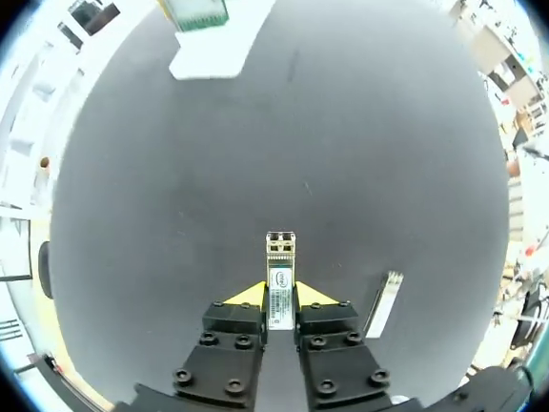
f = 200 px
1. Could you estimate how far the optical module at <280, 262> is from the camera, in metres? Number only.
0.103
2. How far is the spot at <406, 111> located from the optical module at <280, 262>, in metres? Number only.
0.185
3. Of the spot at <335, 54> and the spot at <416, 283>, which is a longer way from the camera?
spot at <335, 54>
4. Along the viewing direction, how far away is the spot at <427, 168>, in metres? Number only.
0.145
